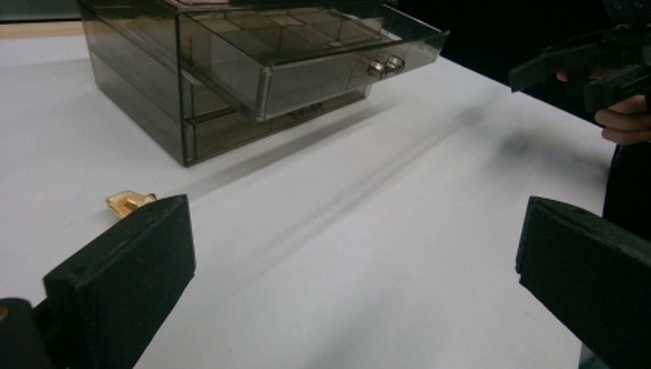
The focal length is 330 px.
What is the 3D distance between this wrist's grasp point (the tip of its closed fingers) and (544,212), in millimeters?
55

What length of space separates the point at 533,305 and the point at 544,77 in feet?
0.811

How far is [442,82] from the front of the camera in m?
0.492

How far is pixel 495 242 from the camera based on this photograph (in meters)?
0.254

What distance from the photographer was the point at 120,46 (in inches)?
8.86

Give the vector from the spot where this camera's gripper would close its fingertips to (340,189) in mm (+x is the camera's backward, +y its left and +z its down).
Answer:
(-145, -2, -4)

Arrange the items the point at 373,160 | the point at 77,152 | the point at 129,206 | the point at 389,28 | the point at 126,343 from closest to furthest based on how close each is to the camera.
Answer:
1. the point at 126,343
2. the point at 129,206
3. the point at 77,152
4. the point at 373,160
5. the point at 389,28

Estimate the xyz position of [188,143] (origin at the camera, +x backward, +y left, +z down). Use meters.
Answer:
(-0.223, 0.092, -0.027)

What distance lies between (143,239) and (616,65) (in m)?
0.399

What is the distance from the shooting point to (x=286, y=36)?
0.786 feet

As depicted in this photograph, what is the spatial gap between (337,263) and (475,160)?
21.1cm

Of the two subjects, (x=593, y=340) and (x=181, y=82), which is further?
(x=181, y=82)

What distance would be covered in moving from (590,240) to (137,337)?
3.70 inches

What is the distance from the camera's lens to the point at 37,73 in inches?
11.05

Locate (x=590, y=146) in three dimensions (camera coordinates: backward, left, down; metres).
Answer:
(-0.434, -0.347, -0.050)

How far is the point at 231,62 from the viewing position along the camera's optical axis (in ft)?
0.556

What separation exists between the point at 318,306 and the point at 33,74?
305 millimetres

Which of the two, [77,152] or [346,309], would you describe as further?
[77,152]

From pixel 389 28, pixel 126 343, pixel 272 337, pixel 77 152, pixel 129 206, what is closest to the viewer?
pixel 126 343

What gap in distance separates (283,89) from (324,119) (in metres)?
0.167

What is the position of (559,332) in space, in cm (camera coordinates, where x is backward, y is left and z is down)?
(-20.4, -14.5, 9.2)

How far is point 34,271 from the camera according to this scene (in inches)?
6.37

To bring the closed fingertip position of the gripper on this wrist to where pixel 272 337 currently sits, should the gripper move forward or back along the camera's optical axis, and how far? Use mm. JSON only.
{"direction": "forward", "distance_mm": 51}

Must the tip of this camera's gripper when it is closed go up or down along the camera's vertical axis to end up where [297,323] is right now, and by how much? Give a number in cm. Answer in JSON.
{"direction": "down", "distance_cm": 6.5}

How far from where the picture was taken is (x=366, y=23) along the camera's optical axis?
12.15 inches

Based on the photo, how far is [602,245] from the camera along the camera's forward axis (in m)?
0.066

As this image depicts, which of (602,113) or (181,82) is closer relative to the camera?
(181,82)
